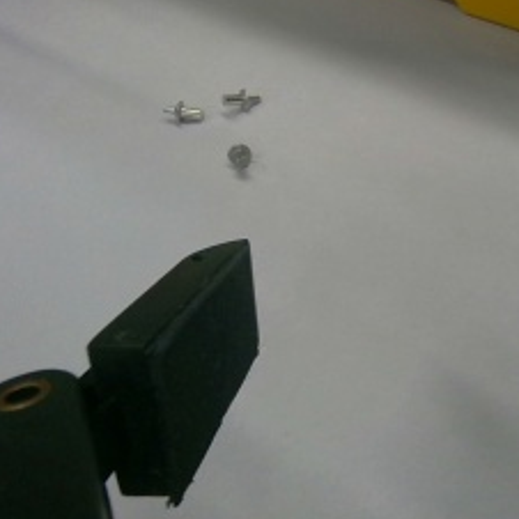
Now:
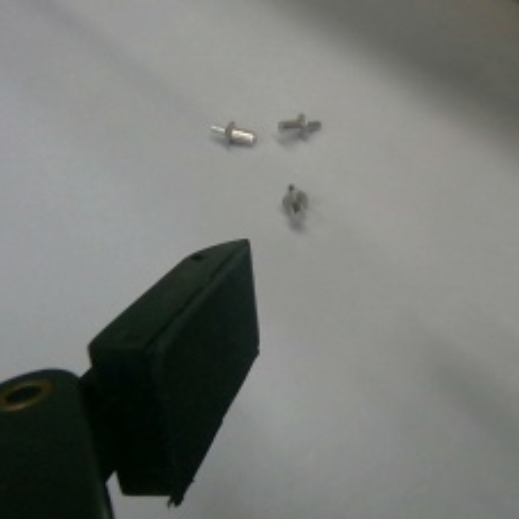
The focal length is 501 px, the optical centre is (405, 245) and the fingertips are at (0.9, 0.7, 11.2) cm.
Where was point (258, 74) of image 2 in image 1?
[203, 68]
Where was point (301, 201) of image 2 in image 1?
[246, 155]
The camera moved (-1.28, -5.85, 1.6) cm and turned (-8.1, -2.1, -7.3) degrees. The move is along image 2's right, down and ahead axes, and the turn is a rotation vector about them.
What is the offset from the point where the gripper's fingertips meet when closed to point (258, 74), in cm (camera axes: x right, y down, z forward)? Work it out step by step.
Same point in image 1: (203, 68)
Lens distortion: small
Without the rotation = (203, 68) rotated by (8.1, 2.1, 7.3) degrees = (241, -38)
Parallax in y = -38 - 74 = -112 px
Pixels from centre = -38 - 245 = -283 px
Depth = (focal length * move down - pixels from centre * move ahead) / parallax = (501 * (-5.85) - (-283) * 1.6) / (-112) = (-2930.85 - (-452.8)) / (-112) = -2478.05 / (-112) = 22.1 cm
Right of the camera = (x - centre x) * depth / focal length = (258 - 405) * 22.1 / 501 = -6.5 cm
Down from the camera = (y - centre y) * depth / focal length = (74 - 245) * 22.1 / 501 = -7.5 cm
Offset = (right, down, depth) - fingertips = (-6.5, -7.5, 22.1) - (0.9, 0.7, 11.2) = (-7.4, -8.2, 10.9) cm
Between the fingers? no
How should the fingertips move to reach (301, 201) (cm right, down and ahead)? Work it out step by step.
Same point in image 1: (246, 155)
Lens distortion: small
Without the rotation = (246, 155) rotated by (8.1, 2.1, 7.3) degrees = (278, 62)
Parallax in y = 62 - 201 = -139 px
Pixels from centre = 62 - 245 = -183 px
Depth = (focal length * move down - pixels from centre * move ahead) / parallax = (501 * (-5.85) - (-183) * 1.6) / (-139) = (-2930.85 - (-292.8)) / (-139) = -2638.05 / (-139) = 19.0 cm
Right of the camera = (x - centre x) * depth / focal length = (301 - 405) * 19.0 / 501 = -3.9 cm
Down from the camera = (y - centre y) * depth / focal length = (201 - 245) * 19.0 / 501 = -1.7 cm
Offset = (right, down, depth) - fingertips = (-3.9, -1.7, 19.0) - (0.9, 0.7, 11.2) = (-4.8, -2.4, 7.8) cm
Between the fingers? no
